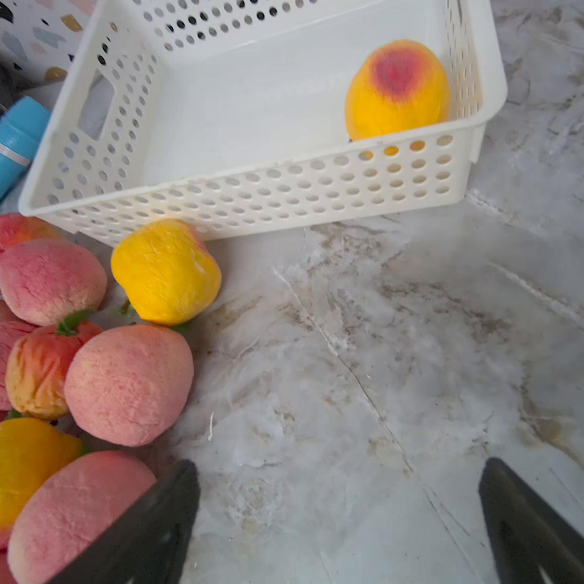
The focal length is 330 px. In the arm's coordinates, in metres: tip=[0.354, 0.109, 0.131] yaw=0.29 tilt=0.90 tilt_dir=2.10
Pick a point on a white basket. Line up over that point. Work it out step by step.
White basket: at (221, 147)
Where the gripper would land: (396, 458)
Error right in the picture ~ -0.154 m
Error up in the picture ~ 0.256 m
Picture right, in the arm's axes = (cos(yaw), sin(yaw)) = (cos(0.29), sin(0.29)) = (0.958, 0.286)
Picture up, in the arm's axes = (-sin(yaw), cos(yaw)) = (-0.286, 0.958)
Move = error right * picture right + error up * picture up = -0.154 * (0.958, 0.286) + 0.256 * (-0.286, 0.958) = (-0.221, 0.201) m
Target = tip + move = (0.354, 0.109) + (-0.221, 0.201) = (0.133, 0.310) m
Length of the move = sqrt((-0.221)**2 + 0.201**2) = 0.299 m
Lined up to begin with (within 0.02 m)? 0.299 >= 0.02, so no
